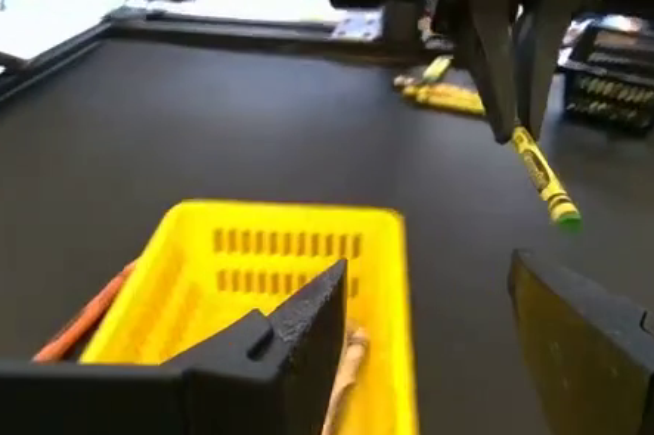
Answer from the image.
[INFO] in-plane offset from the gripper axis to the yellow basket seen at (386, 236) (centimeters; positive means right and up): [-1, -5]
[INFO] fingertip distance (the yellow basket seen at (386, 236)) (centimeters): 12
